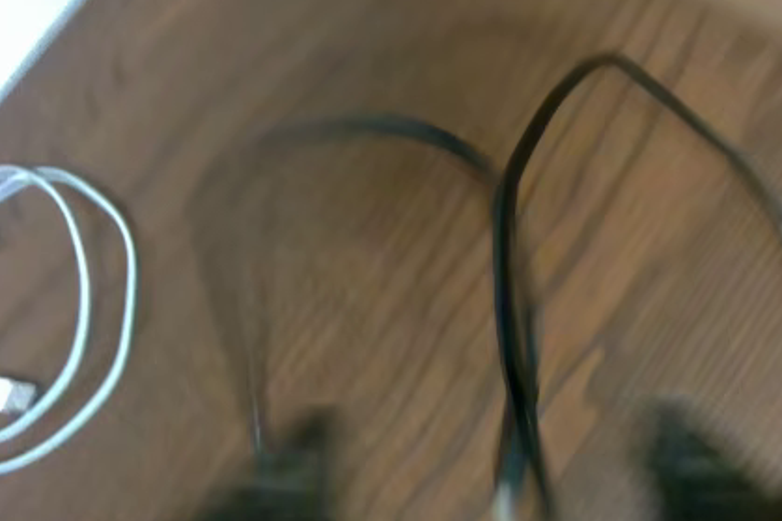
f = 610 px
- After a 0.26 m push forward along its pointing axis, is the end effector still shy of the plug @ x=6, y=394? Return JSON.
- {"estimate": false}
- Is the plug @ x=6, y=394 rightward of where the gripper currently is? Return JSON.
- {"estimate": false}
